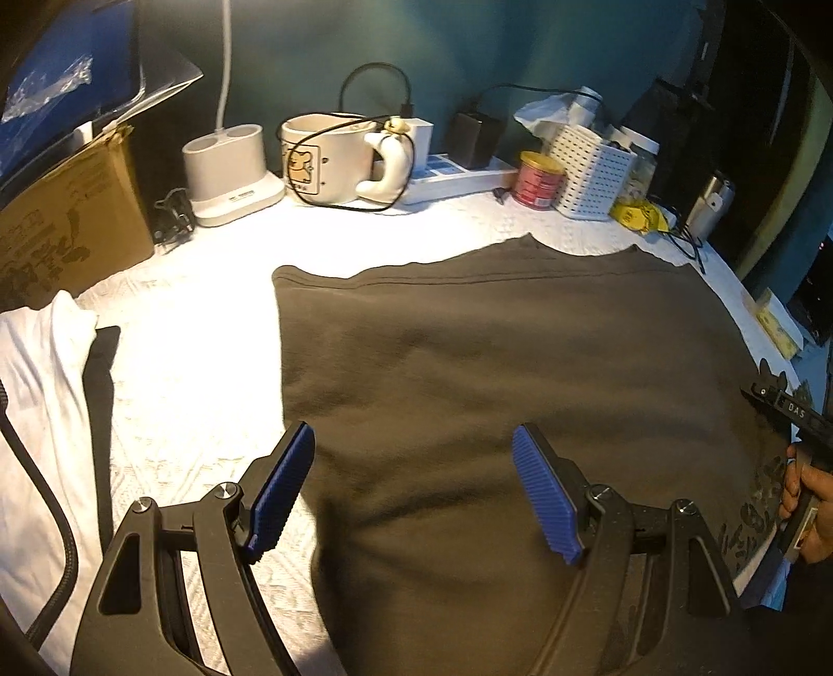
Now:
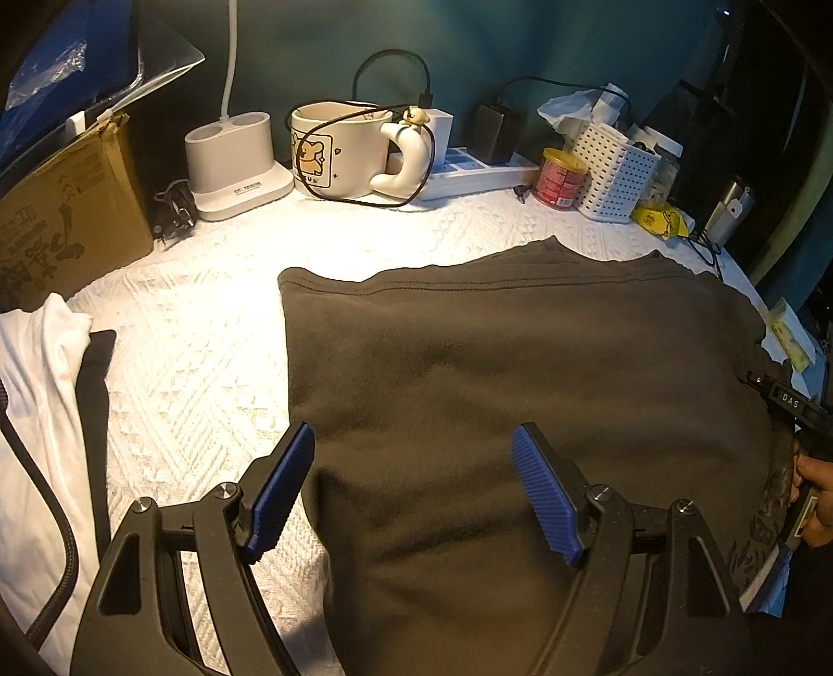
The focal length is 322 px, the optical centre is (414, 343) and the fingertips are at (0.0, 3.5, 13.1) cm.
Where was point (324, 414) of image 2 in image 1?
[312, 392]
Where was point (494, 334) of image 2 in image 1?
[470, 323]
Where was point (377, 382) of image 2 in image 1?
[360, 364]
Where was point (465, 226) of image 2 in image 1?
[446, 227]
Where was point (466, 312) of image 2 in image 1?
[444, 303]
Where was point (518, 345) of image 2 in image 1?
[493, 333]
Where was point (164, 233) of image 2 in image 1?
[164, 238]
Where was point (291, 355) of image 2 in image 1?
[283, 340]
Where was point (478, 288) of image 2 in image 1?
[455, 282]
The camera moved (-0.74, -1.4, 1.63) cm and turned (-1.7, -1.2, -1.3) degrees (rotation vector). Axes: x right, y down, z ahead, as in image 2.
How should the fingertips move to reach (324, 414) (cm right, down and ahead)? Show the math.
Same point in image 1: (312, 392)
Lens distortion: small
Corrected for the turn = (312, 392) rotated by (1.7, 1.2, 1.3) degrees = (319, 380)
Parallax in y = 380 − 414 = -34 px
Pixels from centre = 380 − 343 = 37 px
Depth = (focal length × move down − pixels from centre × move ahead) / parallax = (322 × (-1.4) − 37 × 1.63) / (-34) = (-450.8 − 60.31) / (-34) = -511.11 / (-34) = 15.0 cm
Right of the camera ≈ -4.4 cm
Down from the camera ≈ 3.5 cm
Offset = (right, down, depth) − fingertips = (-4.4, 3.5, 15.0) − (0.0, 3.5, 13.1) = (-4.4, 0.0, 1.9) cm
Is that point where the fingertips would close? no
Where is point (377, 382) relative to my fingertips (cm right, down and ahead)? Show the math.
Same point in image 1: (360, 364)
Lens distortion: small
Corrected for the turn = (360, 364) rotated by (1.7, 1.2, 1.3) degrees = (367, 353)
Parallax in y = 353 − 382 = -29 px
Pixels from centre = 353 − 343 = 10 px
Depth = (focal length × move down − pixels from centre × move ahead) / parallax = (322 × (-1.4) − 10 × 1.63) / (-29) = (-450.8 − 16.3) / (-29) = -467.1 / (-29) = 16.1 cm
Right of the camera = (x − centre x) × depth / focal length = (377 − 414) × 16.1 / 322 = -1.9 cm
Down from the camera = (y − centre y) × depth / focal length = (382 − 343) × 16.1 / 322 = 2.0 cm
Offset = (right, down, depth) − fingertips = (-1.9, 2.0, 16.1) − (0.0, 3.5, 13.1) = (-1.9, -1.5, 3.0) cm
Is that point where the fingertips would close? no
